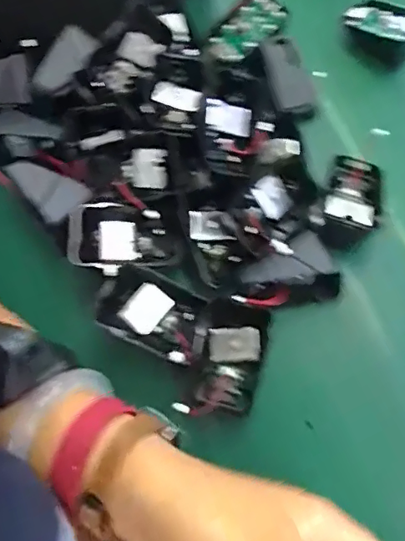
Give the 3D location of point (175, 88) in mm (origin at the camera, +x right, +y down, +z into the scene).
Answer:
(-19, -139, 371)

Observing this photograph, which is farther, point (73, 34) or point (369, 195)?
point (73, 34)

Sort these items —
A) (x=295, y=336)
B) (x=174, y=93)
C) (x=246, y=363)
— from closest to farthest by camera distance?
(x=246, y=363)
(x=174, y=93)
(x=295, y=336)

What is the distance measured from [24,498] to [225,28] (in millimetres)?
351

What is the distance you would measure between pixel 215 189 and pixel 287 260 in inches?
2.78

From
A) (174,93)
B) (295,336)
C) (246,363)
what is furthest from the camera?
(295,336)

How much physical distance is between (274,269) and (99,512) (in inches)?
6.19

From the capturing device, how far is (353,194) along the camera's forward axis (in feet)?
1.17

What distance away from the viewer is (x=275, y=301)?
322 millimetres

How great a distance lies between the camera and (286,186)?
34.3 cm

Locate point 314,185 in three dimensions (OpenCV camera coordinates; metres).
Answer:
(0.079, -0.061, 0.343)

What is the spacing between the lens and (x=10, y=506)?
0.23 meters

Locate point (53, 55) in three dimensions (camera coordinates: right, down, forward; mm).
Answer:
(-114, -169, 391)

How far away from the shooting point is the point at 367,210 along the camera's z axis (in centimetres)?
34.5

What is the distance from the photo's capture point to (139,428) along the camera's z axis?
278 mm

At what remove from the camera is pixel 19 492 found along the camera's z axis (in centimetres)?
23.1

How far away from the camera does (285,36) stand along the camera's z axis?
1.244 feet

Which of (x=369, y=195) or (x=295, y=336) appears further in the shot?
(x=295, y=336)

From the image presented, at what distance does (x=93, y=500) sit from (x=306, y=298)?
17.4cm

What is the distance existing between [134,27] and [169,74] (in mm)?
54

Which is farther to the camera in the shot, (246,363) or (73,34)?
(73,34)

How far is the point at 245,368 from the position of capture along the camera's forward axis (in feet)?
1.10

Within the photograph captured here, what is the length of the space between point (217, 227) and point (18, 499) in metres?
0.20
